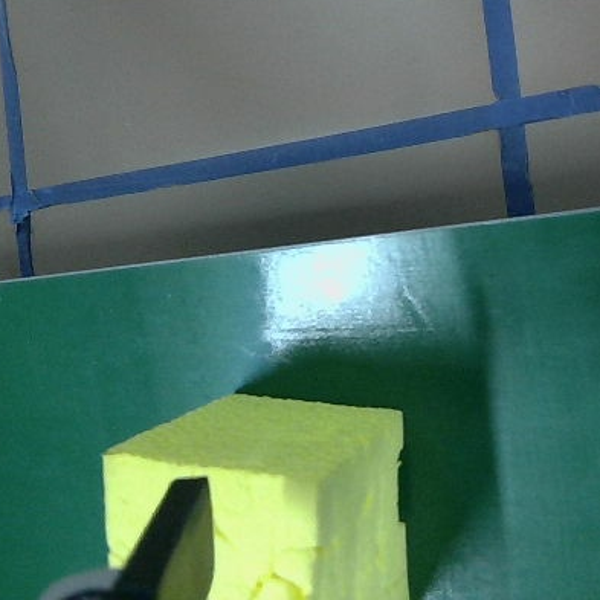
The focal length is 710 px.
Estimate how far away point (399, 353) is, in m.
0.21
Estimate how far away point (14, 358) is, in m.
0.26
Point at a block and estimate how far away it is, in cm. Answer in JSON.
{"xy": [260, 501], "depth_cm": 16.6}
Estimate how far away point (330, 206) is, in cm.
29.0
